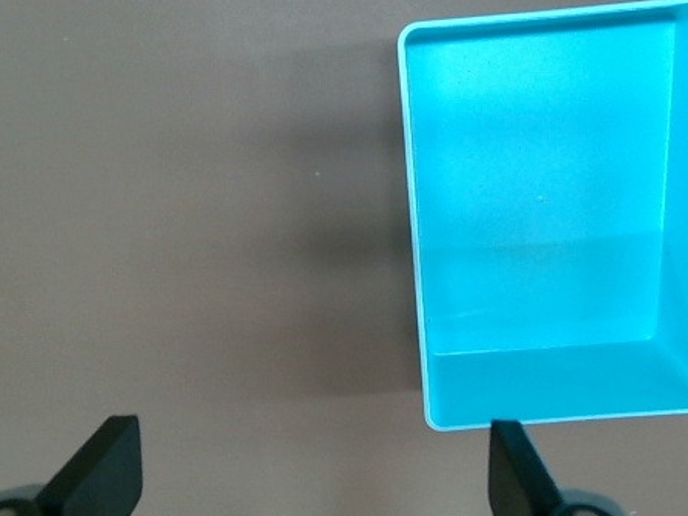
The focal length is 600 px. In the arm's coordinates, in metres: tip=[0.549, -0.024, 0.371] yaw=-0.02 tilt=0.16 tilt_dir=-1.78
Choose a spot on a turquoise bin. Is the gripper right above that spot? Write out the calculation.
Turquoise bin: pixel (579, 138)
Spot straight below the gripper: (356, 170)
Offset right in the image ≈ 0.194 m
Offset up in the image ≈ 0.026 m
Image right, in the arm's axes = (cos(yaw), sin(yaw)) = (cos(-0.02), sin(-0.02)) = (1.000, -0.020)
Image up, in the arm's axes = (-sin(yaw), cos(yaw)) = (0.020, 1.000)
Move = offset right * image right + offset up * image up = 0.194 * (1.000, -0.020) + 0.026 * (0.020, 1.000) = (0.195, 0.022) m
New position = tip + move = (0.549, -0.024) + (0.195, 0.022) = (0.744, -0.002) m
Distance to move = sqrt(0.195^2 + 0.022^2) = 0.196 m
Lined up (within 0.02 m)? 0.196 >= 0.02, so no
